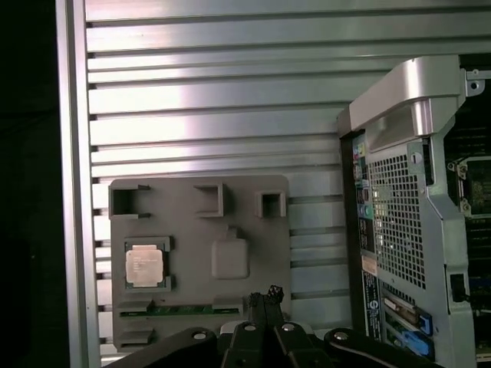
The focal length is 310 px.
- How wide must the gripper open to fit around the grey holder block at pixel (270, 201), in mm? A rough figure will do. Write numbers in words.
- Thirty-four millimetres
- From the camera, how far is the grey holder block at pixel (270, 201), in mm? A rough figure will do. Write numbers in words.
- Three hundred sixty-four millimetres
